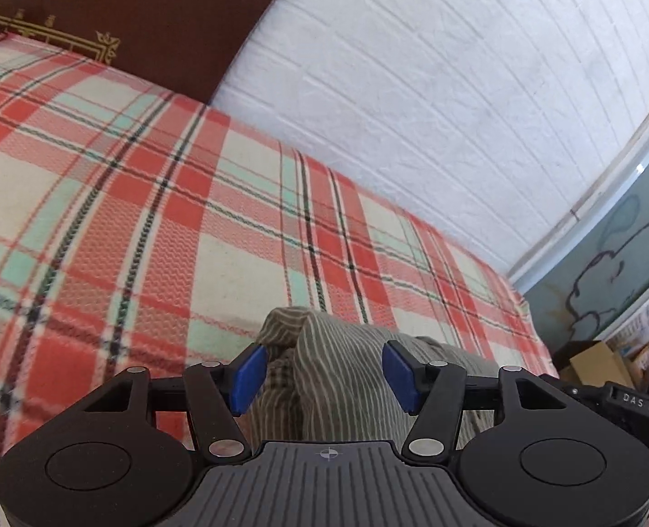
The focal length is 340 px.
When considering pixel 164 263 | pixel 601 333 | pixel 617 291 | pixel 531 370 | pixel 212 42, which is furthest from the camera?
pixel 601 333

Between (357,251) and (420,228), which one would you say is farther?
(420,228)

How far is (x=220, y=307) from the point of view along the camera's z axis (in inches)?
8.66

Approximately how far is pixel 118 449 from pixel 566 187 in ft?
2.897

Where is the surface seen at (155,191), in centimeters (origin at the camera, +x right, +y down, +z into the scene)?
(-14.0, -6.0, 25.4)

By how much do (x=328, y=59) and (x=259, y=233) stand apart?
0.304 meters

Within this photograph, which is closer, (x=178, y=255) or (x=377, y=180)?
(x=178, y=255)

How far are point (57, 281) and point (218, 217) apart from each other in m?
0.155

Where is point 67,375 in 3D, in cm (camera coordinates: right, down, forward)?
(-12.6, 5.4, 12.5)

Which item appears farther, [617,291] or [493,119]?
[617,291]

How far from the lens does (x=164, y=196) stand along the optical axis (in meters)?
0.258

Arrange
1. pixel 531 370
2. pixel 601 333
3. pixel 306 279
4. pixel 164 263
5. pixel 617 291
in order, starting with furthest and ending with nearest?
1. pixel 601 333
2. pixel 617 291
3. pixel 531 370
4. pixel 306 279
5. pixel 164 263

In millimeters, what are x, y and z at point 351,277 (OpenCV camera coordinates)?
(28, 14, 347)

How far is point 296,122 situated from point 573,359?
1.065 metres

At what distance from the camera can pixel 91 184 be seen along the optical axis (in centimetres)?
21.3

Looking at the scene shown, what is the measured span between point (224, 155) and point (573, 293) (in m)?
1.114

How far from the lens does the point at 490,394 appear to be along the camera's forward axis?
88 mm

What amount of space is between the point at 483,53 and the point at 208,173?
0.469 metres

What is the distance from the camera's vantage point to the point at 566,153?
58.3cm

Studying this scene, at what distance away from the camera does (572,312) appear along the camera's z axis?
0.994m

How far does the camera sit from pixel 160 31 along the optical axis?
1.137 feet

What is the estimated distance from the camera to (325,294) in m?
0.301

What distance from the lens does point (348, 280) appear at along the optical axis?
340 millimetres
